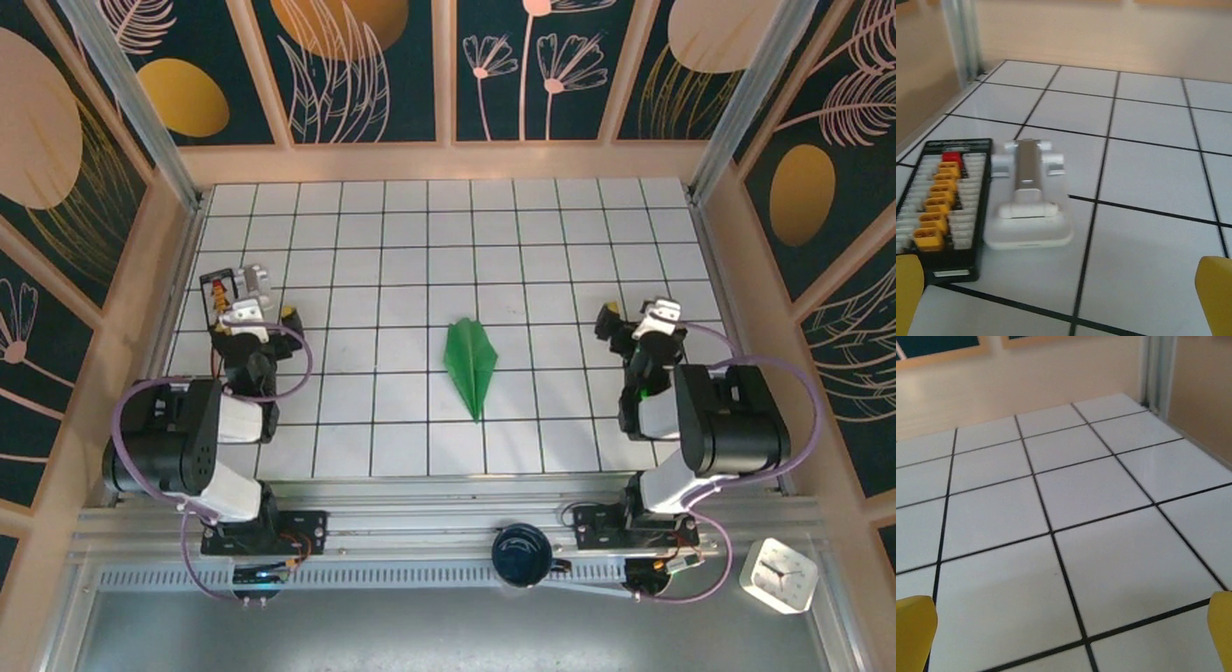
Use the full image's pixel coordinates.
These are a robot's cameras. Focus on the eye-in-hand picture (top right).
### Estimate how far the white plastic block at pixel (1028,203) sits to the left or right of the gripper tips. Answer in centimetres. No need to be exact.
2 centimetres left

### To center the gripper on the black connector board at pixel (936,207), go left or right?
left

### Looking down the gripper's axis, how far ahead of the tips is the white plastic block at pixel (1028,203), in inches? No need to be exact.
4 inches

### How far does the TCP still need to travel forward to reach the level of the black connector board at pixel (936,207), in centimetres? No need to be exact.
10 centimetres

